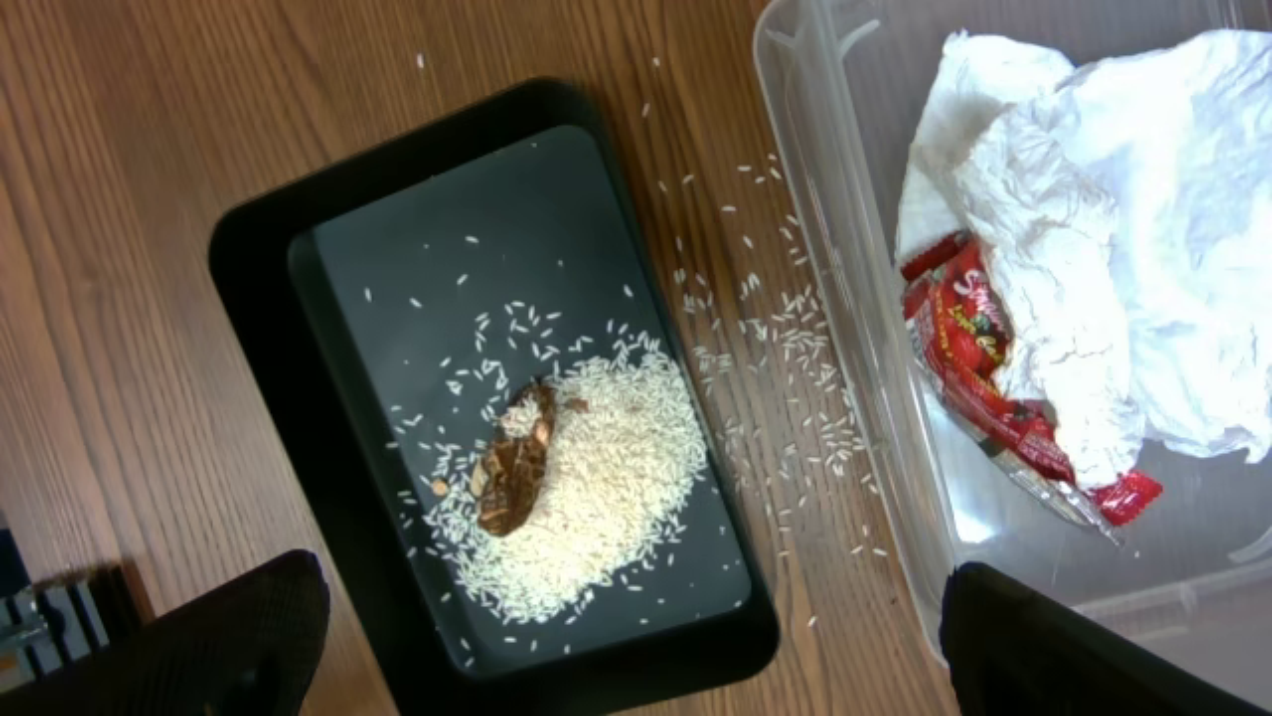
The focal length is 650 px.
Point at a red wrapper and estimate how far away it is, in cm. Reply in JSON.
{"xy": [956, 317], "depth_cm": 27.1}
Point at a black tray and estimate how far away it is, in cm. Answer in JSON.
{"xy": [505, 178], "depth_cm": 30.0}
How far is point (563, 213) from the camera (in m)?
0.300
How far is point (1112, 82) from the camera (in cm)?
24.9
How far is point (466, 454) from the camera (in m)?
0.323
